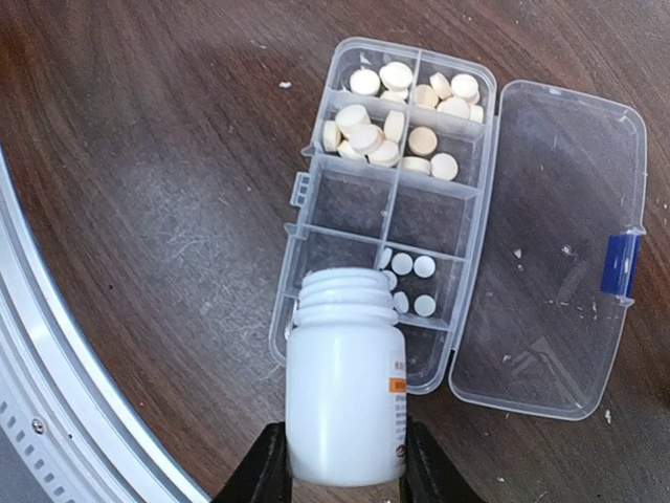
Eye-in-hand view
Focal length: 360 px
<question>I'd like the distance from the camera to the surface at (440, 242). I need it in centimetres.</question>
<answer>13.6 centimetres.</answer>
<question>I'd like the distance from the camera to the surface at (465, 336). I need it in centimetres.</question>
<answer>13.5 centimetres.</answer>
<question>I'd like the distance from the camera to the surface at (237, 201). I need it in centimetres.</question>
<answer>14.1 centimetres.</answer>
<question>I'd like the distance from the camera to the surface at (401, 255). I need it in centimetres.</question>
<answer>13.5 centimetres.</answer>
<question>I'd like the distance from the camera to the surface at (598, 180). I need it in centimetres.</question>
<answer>13.3 centimetres.</answer>
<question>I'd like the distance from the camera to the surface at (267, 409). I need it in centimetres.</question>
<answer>13.9 centimetres.</answer>
